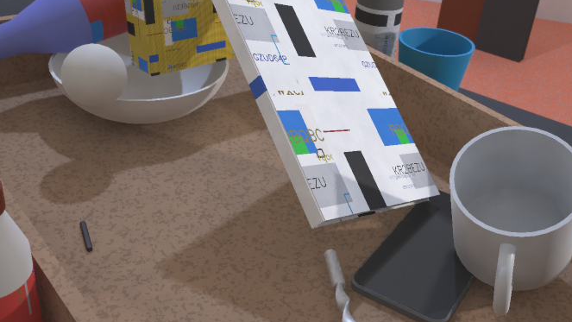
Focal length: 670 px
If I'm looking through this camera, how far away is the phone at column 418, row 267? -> ~49.9 cm
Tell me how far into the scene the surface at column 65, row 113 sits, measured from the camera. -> ~67.6 cm
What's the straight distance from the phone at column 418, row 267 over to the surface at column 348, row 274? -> ~5.3 cm
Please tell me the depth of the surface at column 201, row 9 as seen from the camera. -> ~64.7 cm
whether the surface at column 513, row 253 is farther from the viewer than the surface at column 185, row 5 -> Nope
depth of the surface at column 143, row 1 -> ~60.9 cm
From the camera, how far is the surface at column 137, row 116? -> ~62.2 cm
